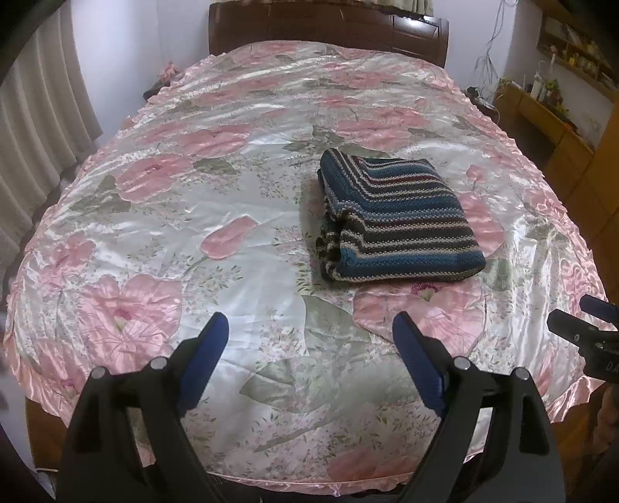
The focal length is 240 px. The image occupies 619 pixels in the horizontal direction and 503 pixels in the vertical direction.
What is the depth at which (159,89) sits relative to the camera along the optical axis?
115.1cm

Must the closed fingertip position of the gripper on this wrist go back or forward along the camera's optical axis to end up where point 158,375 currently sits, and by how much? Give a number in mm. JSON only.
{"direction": "back", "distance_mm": 66}

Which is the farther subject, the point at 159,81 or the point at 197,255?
the point at 159,81

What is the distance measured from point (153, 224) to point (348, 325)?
37.1 cm

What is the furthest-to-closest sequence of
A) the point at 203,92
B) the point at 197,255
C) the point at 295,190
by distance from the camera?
the point at 203,92 > the point at 295,190 > the point at 197,255

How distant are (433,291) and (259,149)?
0.485 meters

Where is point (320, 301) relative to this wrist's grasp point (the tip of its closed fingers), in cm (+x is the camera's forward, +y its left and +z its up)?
(17.8, -1.3, -2.6)

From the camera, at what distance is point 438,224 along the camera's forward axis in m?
0.326

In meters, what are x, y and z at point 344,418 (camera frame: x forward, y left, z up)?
(0.224, -0.039, -0.187)

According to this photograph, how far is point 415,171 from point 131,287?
516 millimetres

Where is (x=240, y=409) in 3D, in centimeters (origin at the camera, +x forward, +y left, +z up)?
(22.3, 8.0, -17.7)

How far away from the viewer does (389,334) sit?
0.282 metres

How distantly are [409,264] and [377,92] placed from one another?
86.3 cm

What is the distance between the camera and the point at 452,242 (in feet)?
1.033

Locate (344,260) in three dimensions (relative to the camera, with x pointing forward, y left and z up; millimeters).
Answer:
(282, -40, -7)

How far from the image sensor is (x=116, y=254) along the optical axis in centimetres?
31.2

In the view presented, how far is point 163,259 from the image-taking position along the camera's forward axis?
32.3 centimetres

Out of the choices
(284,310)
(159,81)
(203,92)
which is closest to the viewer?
(284,310)

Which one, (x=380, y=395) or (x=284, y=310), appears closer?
(x=380, y=395)

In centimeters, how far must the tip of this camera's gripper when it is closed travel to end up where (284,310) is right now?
17.1

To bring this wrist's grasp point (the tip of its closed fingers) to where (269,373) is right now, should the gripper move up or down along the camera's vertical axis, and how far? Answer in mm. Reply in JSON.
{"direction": "down", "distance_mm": 101}

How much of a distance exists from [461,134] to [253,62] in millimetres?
1094

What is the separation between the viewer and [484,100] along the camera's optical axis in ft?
4.145

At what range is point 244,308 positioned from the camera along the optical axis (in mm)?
291

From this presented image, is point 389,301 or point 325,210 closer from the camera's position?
point 389,301

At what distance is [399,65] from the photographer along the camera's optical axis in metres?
1.026

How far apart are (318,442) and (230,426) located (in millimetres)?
102
